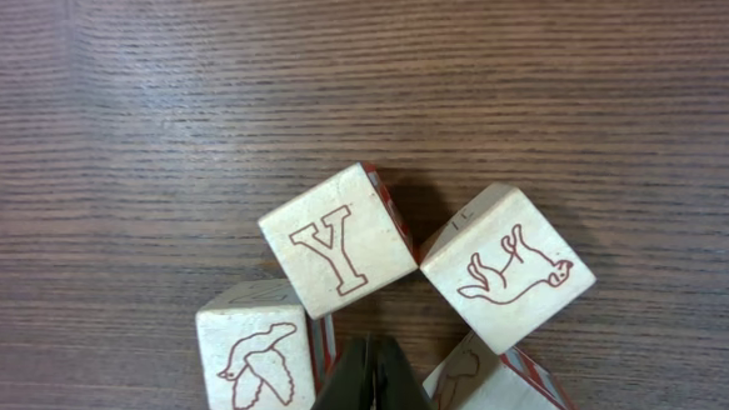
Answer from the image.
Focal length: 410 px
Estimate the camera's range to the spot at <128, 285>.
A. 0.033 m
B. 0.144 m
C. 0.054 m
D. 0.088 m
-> B. 0.144 m
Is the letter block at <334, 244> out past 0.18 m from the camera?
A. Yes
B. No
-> B. No
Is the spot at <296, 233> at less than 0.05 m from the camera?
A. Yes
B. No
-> B. No
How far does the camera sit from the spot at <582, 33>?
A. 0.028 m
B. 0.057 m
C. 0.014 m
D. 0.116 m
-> D. 0.116 m
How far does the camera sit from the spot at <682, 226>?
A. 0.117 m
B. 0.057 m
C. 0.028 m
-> A. 0.117 m
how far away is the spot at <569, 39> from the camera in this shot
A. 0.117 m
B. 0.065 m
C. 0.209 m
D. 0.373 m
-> A. 0.117 m
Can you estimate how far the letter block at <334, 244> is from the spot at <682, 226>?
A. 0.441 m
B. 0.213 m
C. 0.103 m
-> C. 0.103 m
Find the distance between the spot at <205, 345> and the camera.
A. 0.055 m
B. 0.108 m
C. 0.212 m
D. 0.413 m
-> B. 0.108 m
